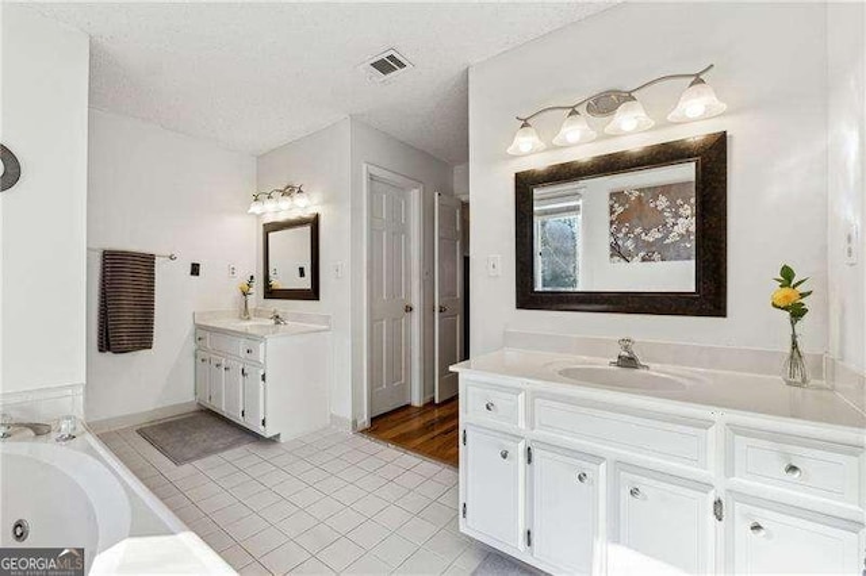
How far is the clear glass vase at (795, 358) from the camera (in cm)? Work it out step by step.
Edge pixels: (795, 322), (795, 386)
True size: about 21.6 cm
Apparent size = 386 - 322 = 64 px
Focal length: about 370 px
Distance from the camera = focal length * true size / apparent size = 370 * 21.6 / 64 = 124.9 cm
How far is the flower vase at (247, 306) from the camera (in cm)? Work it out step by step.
Edge pixels: (247, 293), (247, 320)
True size: about 26.0 cm
Apparent size = 320 - 293 = 27 px
Distance from the camera = focal length * true size / apparent size = 370 * 26.0 / 27 = 356.3 cm
